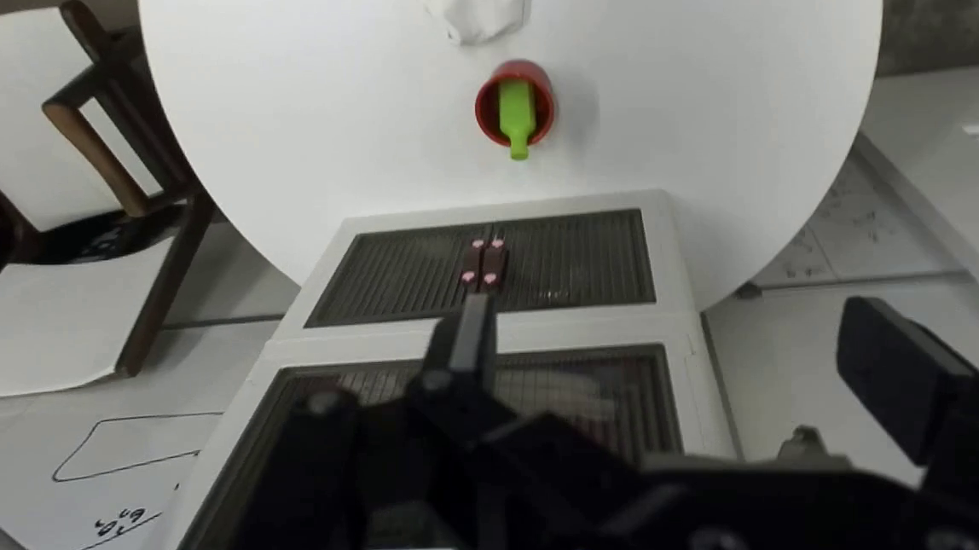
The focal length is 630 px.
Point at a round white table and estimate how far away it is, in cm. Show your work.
Position in the image: (726, 113)
Endpoints: (172, 126), (857, 126)
Size in the image = 857 - 172 = 685 px
Physical size ≈ 88.8 cm
Depth = focal length * physical size / size in the image = 630 * 88.8 / 685 = 81.7 cm
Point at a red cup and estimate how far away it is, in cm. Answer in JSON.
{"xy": [489, 119], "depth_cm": 75.6}
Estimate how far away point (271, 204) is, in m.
0.892
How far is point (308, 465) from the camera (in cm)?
9.2
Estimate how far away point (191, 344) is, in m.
1.304
